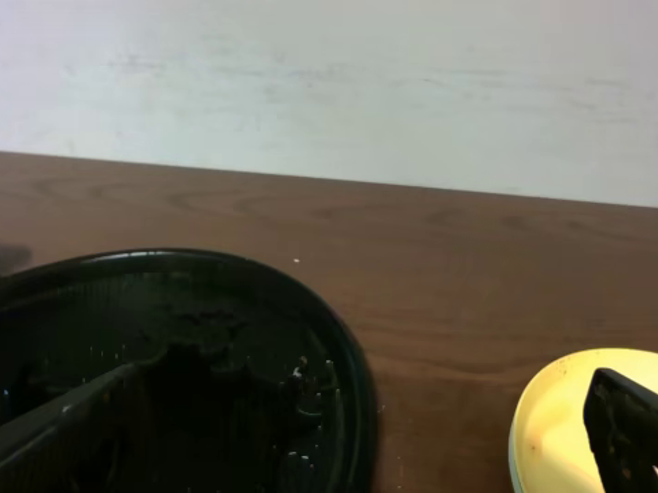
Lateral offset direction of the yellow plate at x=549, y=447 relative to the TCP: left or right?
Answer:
right
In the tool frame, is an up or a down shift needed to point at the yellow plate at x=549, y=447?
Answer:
down
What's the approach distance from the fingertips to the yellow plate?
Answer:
11.9 cm
